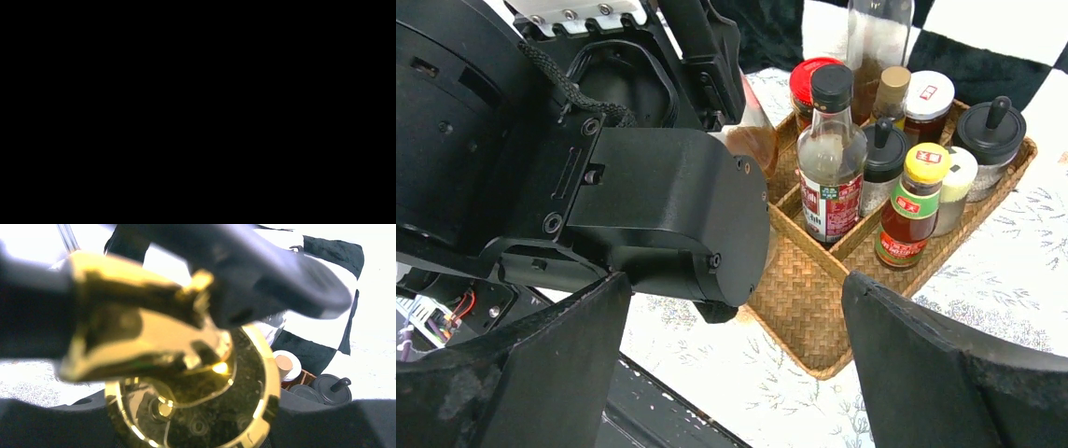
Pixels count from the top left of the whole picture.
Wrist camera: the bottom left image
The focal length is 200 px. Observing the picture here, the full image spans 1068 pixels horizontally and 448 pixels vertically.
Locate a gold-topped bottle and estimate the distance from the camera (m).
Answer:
(187, 388), 0.070 m

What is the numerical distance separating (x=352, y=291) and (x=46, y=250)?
880 mm

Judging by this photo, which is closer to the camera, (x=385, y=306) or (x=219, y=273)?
(x=219, y=273)

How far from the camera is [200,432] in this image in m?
0.067

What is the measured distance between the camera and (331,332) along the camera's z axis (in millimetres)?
402

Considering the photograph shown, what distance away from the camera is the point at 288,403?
0.231 feet

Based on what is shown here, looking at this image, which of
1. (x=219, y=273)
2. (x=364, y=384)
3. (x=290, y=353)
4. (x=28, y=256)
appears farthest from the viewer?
(x=28, y=256)

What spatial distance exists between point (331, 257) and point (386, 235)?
16.3 centimetres

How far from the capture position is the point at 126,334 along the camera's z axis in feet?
0.169

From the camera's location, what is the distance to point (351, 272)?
16.06 inches

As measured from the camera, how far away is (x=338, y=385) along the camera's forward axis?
1.031ft

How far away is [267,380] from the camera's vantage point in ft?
0.239

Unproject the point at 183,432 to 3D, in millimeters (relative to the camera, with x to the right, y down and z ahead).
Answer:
(-5, 32, 68)

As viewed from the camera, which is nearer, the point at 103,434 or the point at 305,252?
the point at 103,434

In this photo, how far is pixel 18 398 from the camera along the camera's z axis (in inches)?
15.18

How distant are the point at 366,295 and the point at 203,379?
66.7 centimetres

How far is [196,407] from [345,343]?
0.485 metres

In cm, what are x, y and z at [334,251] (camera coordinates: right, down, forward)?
(28.0, -17.9, 41.1)
